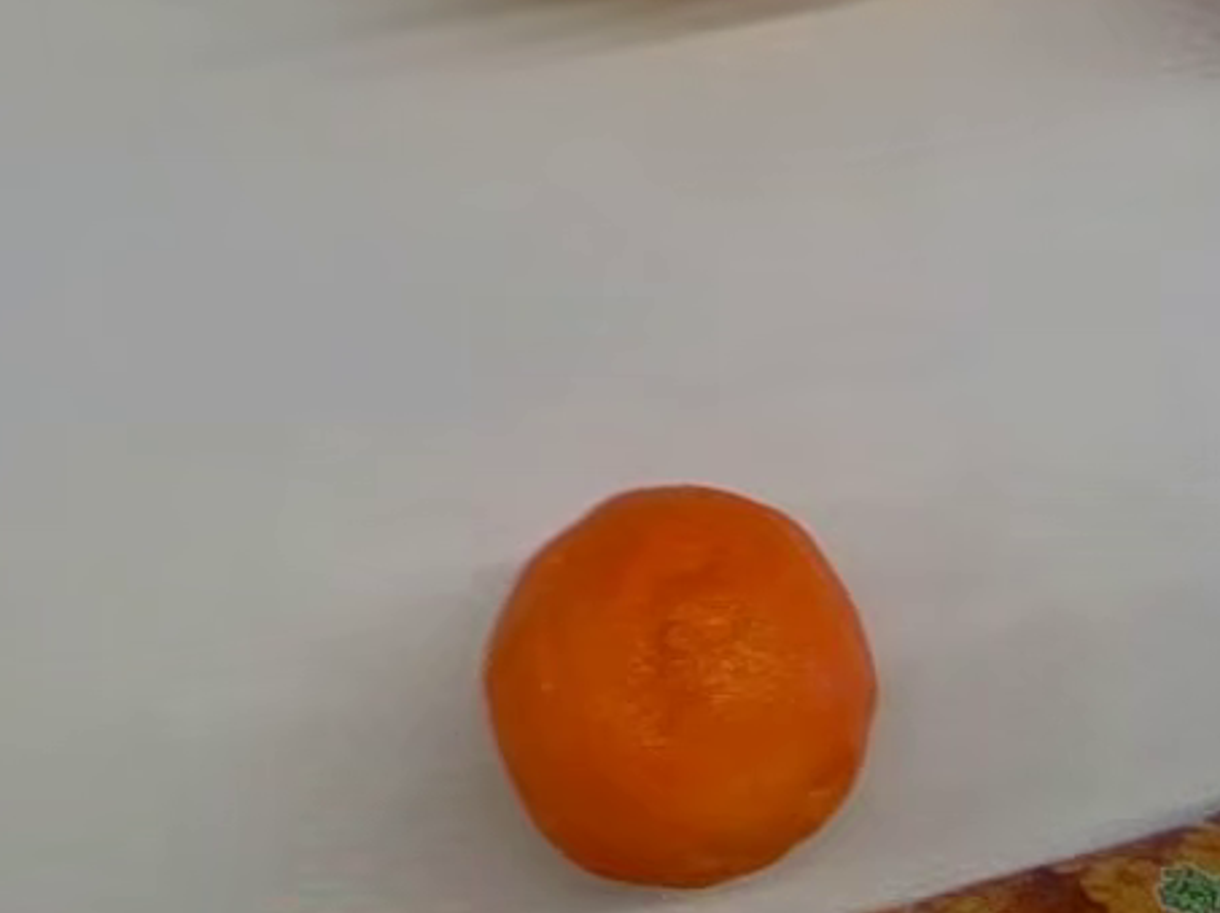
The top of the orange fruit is 0.074 m above the table.
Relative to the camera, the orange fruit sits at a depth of 0.308 m.
